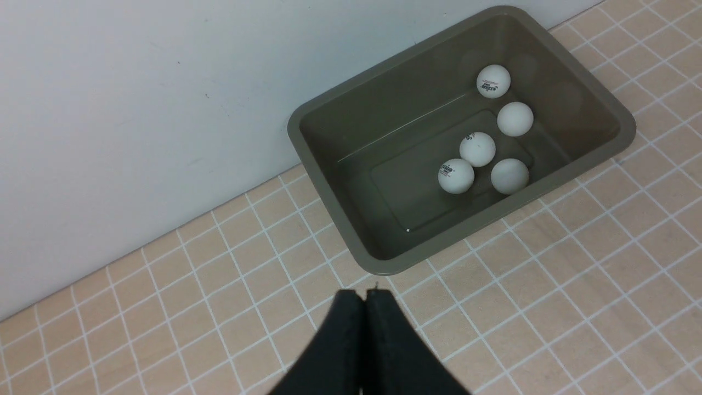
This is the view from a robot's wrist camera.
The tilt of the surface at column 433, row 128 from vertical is 89°.
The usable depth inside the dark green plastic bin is 9 cm.
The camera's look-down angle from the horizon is 61°.
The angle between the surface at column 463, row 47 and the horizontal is 80°.
